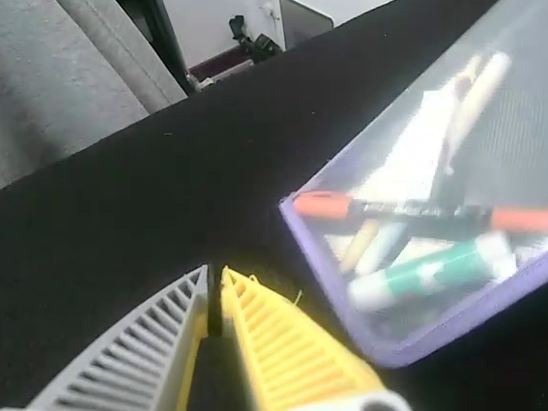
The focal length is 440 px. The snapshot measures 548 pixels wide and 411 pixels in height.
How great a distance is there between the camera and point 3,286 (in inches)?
12.54

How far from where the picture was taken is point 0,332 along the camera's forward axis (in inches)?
11.58

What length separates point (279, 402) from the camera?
8.1 centimetres

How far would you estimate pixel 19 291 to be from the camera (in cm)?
31.3

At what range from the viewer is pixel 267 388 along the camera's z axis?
85 millimetres

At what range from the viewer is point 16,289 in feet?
1.032
